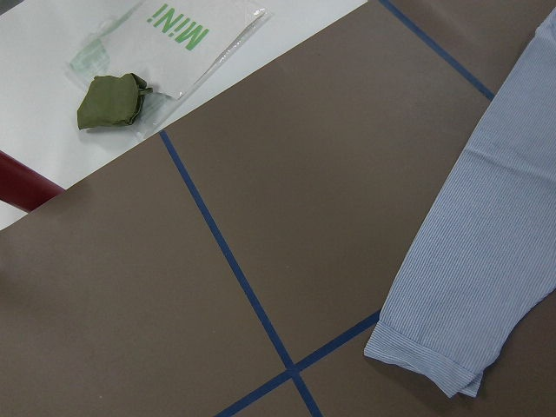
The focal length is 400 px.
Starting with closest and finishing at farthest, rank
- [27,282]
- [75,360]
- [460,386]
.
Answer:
[460,386] → [75,360] → [27,282]

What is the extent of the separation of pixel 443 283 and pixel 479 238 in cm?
7.0

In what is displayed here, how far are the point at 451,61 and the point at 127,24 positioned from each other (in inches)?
27.15

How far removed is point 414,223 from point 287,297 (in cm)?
17.8

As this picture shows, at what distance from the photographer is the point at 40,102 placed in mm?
850

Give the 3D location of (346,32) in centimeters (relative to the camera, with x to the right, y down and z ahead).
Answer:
(10.4, -27.4, 62.0)

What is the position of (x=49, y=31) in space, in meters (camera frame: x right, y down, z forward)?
(-0.532, -0.418, 0.937)

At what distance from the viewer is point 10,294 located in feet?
1.869

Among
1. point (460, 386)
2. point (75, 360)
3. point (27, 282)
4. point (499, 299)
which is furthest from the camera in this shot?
point (27, 282)

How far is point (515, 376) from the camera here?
1.345 feet

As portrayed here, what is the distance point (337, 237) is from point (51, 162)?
0.593m

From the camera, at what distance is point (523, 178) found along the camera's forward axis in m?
0.481

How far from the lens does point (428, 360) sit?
424mm

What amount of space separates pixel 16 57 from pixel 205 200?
70.5 cm

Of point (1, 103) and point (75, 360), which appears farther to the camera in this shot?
point (1, 103)

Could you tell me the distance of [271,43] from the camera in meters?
0.778

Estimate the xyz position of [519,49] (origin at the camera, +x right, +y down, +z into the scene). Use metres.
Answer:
(0.328, -0.219, 0.546)

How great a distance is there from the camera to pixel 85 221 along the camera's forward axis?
590 millimetres

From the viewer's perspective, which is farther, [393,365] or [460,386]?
[393,365]

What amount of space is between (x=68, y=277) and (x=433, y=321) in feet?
1.568

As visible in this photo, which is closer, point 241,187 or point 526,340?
point 526,340

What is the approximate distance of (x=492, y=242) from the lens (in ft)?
1.514

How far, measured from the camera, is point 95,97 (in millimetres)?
791
